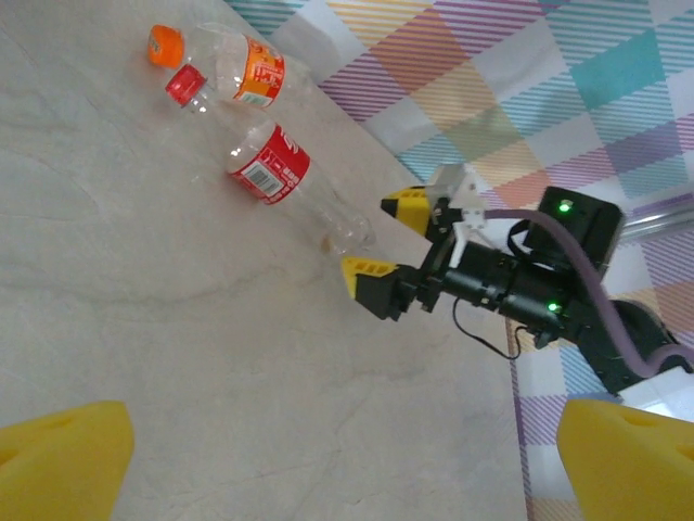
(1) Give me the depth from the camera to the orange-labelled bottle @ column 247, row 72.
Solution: 37.8 cm
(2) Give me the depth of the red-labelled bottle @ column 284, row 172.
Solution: 36.8 cm
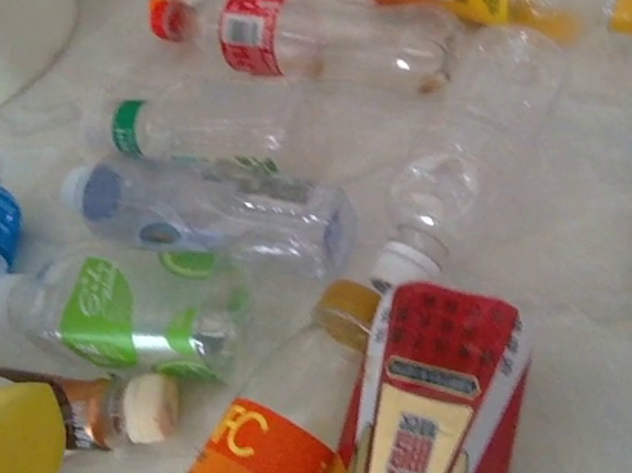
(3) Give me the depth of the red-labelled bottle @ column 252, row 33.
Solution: 41.0 cm
